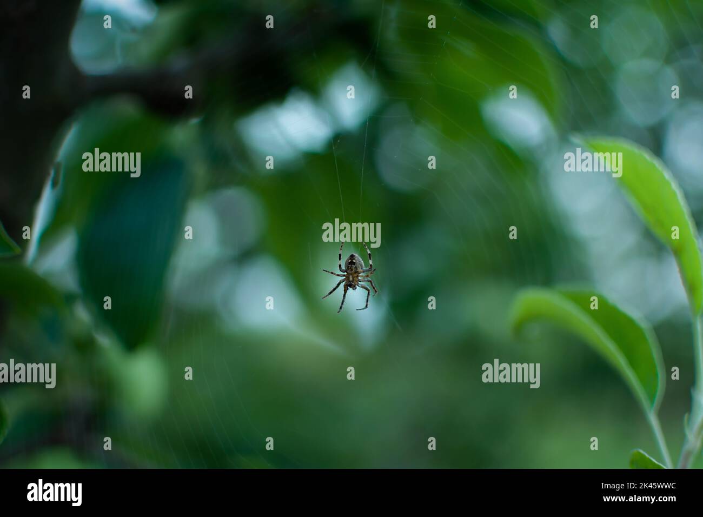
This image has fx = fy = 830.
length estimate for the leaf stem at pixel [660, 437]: 1.8 centimeters.
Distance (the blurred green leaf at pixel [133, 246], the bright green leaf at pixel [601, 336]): 17.5 centimeters.
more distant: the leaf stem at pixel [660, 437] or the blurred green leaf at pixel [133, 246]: The blurred green leaf.
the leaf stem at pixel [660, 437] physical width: 0.2 centimeters.
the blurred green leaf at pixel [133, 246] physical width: 3.5 centimeters.
